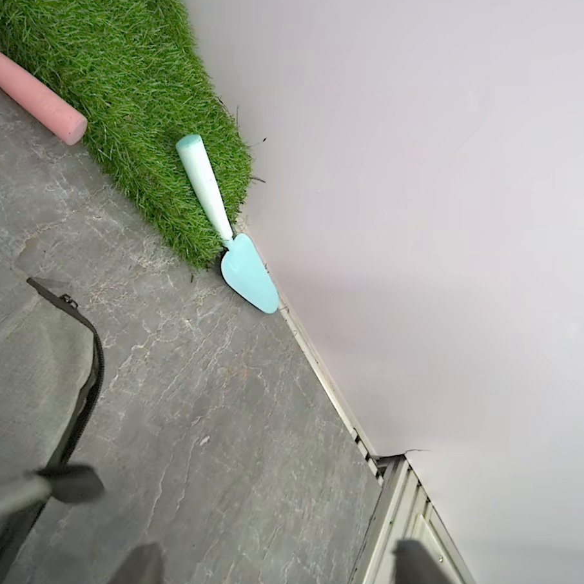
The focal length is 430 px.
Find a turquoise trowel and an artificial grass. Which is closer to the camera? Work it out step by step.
Turquoise trowel: at (243, 270), depth ≈ 48.5 cm
Artificial grass: at (80, 7), depth ≈ 37.3 cm
Compare the depths: 37.3 < 48.5
Closer to the camera: artificial grass
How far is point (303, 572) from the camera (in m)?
0.442
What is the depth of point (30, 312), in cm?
32.1
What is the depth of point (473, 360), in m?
0.531
